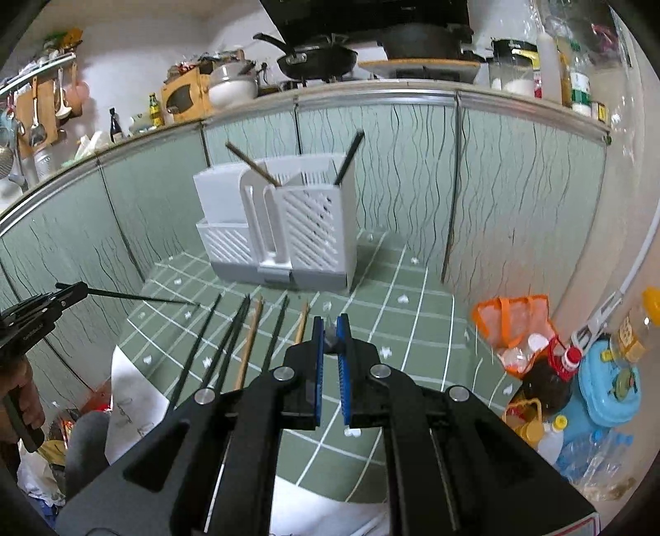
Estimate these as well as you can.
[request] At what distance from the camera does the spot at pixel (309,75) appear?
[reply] 30.2 inches.
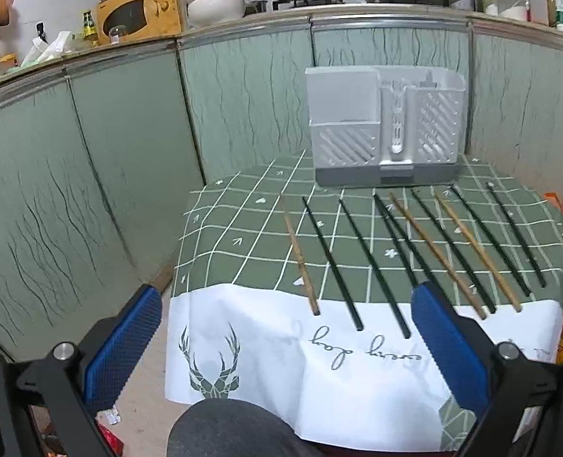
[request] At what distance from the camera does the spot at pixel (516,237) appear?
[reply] 12.4 inches.
